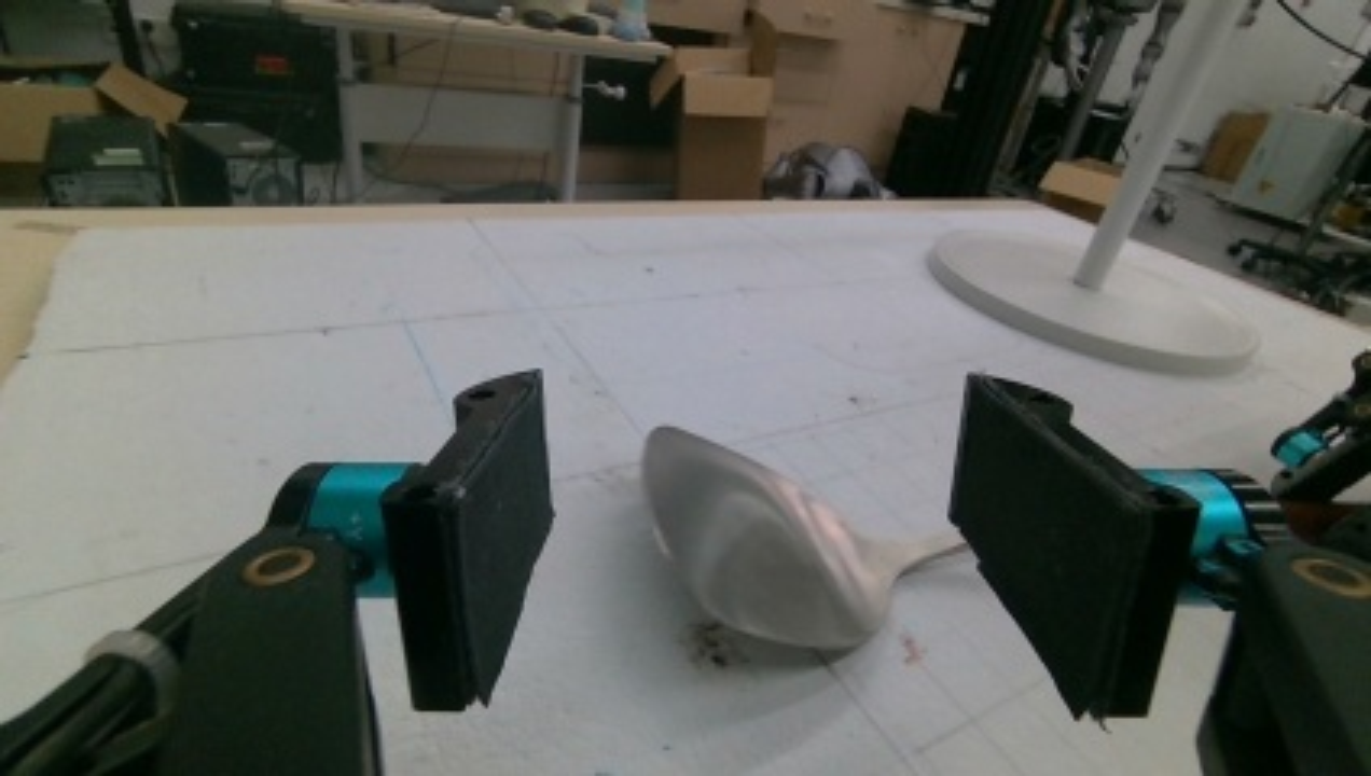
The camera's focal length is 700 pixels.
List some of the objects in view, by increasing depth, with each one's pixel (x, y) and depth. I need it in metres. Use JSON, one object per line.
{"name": "metal ladle", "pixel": [761, 554], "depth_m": 0.186}
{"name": "white desk", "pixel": [169, 383], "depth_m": 0.245}
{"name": "white round stand base", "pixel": [1026, 282], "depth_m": 0.465}
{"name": "black computer tower", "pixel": [88, 160], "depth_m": 1.240}
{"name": "black computer tower", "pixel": [215, 163], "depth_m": 1.424}
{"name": "white desk", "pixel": [367, 114], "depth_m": 1.800}
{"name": "cardboard box", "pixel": [722, 98], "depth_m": 2.224}
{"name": "gray backpack", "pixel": [813, 169], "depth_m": 2.677}
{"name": "cardboard box", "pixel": [1084, 189], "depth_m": 2.758}
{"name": "white cabinet", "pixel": [1301, 150], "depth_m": 3.774}
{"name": "cardboard box", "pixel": [1236, 137], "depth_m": 4.369}

